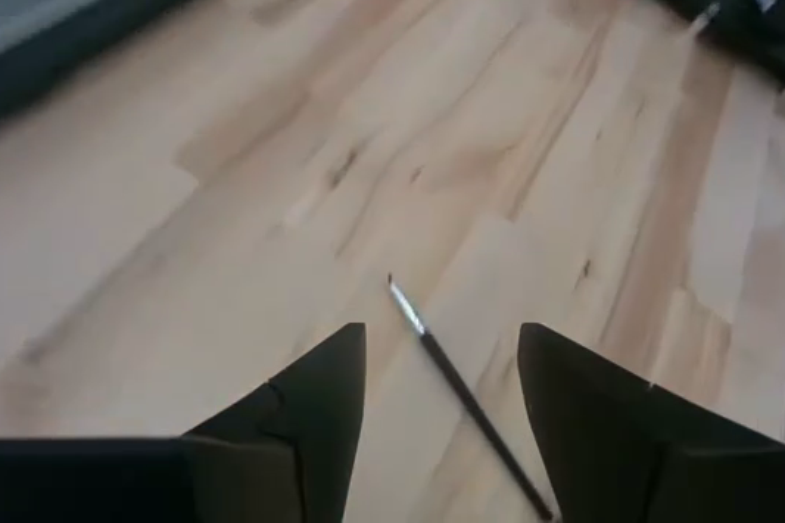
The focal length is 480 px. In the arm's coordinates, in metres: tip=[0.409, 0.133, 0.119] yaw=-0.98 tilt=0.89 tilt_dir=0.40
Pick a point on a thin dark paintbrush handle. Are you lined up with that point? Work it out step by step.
Thin dark paintbrush handle: pixel (429, 341)
Going straight down, the gripper lands at: (367, 438)
Gap right in the picture ≈ 0.030 m
Gap up in the picture ≈ 0.048 m
Picture right, in the arm's axes = (cos(yaw), sin(yaw)) = (cos(-0.98), sin(-0.98)) = (0.557, -0.830)
Picture up, in the arm's axes = (-sin(yaw), cos(yaw)) = (0.830, 0.557)
Move = gap right × picture right + gap up × picture up = 0.030 × (0.557, -0.830) + 0.048 × (0.830, 0.557) = (0.057, 0.002) m
Goal = tip + move = (0.409, 0.133) + (0.057, 0.002) = (0.466, 0.135) m
Distance to move = √(0.057² + 0.002²) = 0.057 m
Lined up (within 0.02 m)? 0.057 ≥ 0.02, so no
